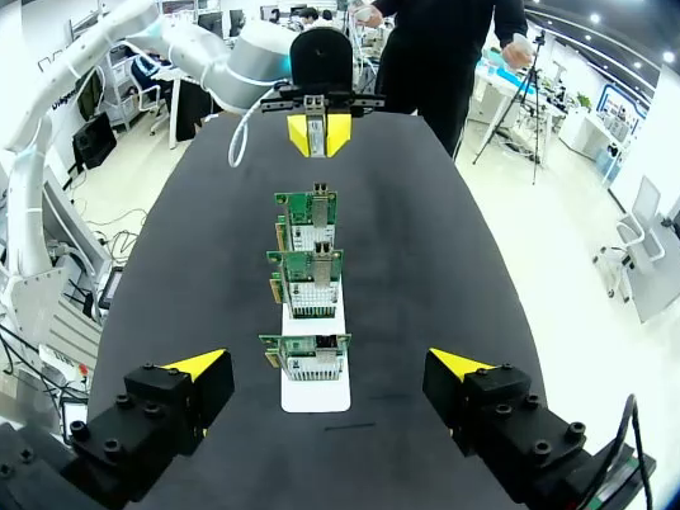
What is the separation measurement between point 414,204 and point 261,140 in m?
0.402

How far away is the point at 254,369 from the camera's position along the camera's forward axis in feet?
0.964

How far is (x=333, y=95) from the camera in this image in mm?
245

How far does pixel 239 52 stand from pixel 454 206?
475 mm

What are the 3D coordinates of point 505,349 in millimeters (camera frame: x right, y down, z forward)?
(235, 133, 311)

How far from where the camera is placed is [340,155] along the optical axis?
56.8cm

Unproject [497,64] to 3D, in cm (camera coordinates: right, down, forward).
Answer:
(190.1, -232.2, 219.4)

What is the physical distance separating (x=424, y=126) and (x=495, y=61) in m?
3.044

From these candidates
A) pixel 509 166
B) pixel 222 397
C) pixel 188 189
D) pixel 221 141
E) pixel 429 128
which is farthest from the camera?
pixel 509 166

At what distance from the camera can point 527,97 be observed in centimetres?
164.8

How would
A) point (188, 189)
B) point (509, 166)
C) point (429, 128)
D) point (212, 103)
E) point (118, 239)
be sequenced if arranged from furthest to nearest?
point (509, 166) → point (212, 103) → point (118, 239) → point (429, 128) → point (188, 189)

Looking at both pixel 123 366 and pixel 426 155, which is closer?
pixel 123 366

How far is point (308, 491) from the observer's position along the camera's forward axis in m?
0.207

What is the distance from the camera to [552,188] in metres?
1.987

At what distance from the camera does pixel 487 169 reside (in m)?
2.022

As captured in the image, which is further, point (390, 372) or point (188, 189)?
point (188, 189)

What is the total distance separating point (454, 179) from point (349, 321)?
15.66 inches

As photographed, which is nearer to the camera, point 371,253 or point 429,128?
point 371,253

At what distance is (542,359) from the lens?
103.2 cm

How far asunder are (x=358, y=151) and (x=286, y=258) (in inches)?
17.13

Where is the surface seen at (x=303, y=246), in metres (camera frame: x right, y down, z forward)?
(-0.043, -0.010, 0.322)

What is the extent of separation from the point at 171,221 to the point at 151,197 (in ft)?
5.450

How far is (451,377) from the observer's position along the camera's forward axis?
0.088 m
